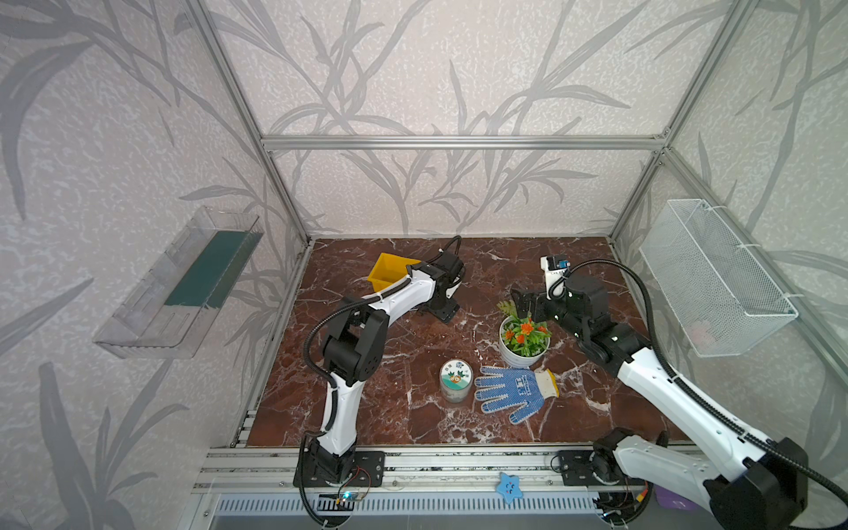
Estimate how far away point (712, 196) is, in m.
0.81
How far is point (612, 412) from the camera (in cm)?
84.0
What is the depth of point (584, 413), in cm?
83.9
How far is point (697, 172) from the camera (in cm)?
88.0
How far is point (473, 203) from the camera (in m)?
1.17
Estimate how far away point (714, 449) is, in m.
0.43
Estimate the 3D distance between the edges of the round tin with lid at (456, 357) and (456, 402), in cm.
11.0
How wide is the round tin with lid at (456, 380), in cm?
8.4
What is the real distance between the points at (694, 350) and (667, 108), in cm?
65.7
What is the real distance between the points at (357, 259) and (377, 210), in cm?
19.5
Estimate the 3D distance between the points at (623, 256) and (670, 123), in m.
0.48
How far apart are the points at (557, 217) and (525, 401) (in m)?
0.69
